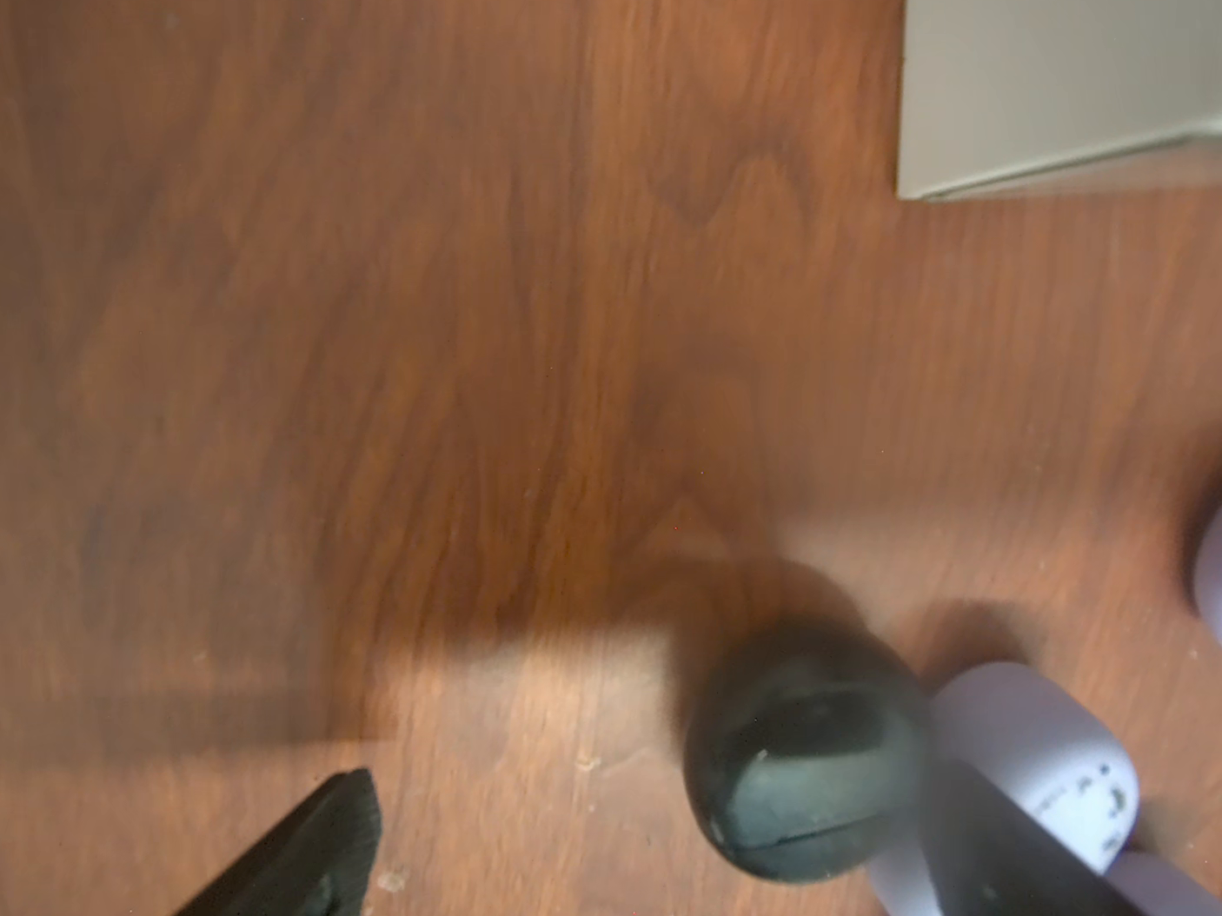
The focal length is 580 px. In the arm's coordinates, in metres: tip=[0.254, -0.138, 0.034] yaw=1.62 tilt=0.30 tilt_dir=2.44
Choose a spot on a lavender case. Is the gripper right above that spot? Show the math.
Lavender case: at (1043, 760)
Going straight down, the gripper lands at: (635, 691)
Offset right in the picture ≈ 0.071 m
Offset up in the picture ≈ -0.006 m
Picture right, in the arm's axes = (cos(yaw), sin(yaw)) = (cos(1.62), sin(1.62)) = (-0.049, 0.999)
Picture up, in the arm's axes = (-sin(yaw), cos(yaw)) = (-0.999, -0.049)
Move = offset right × picture right + offset up × picture up = 0.071 × (-0.049, 0.999) + (-0.006) × (-0.999, -0.049) = (0.003, 0.071) m
New position = tip + move = (0.254, -0.138) + (0.003, 0.071) = (0.257, -0.067) m
Length of the move = √(0.003² + 0.071²) = 0.071 m
Lined up (within 0.02 m)? 0.071 ≥ 0.02, so no
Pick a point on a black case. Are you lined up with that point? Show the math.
Black case: at (807, 760)
Going straight down, the gripper lands at: (635, 691)
Offset right in the picture ≈ 0.024 m
Offset up in the picture ≈ 0.001 m
Picture right, in the arm's axes = (cos(yaw), sin(yaw)) = (cos(1.62), sin(1.62)) = (-0.049, 0.999)
Picture up, in the arm's axes = (-sin(yaw), cos(yaw)) = (-0.999, -0.049)
Move = offset right × picture right + offset up × picture up = 0.024 × (-0.049, 0.999) + 0.001 × (-0.999, -0.049) = (-0.002, 0.024) m
New position = tip + move = (0.254, -0.138) + (-0.002, 0.024) = (0.252, -0.114) m
Length of the move = √((-0.002)² + 0.024²) = 0.024 m
Lined up (within 0.02 m)? 0.024 ≥ 0.02, so no
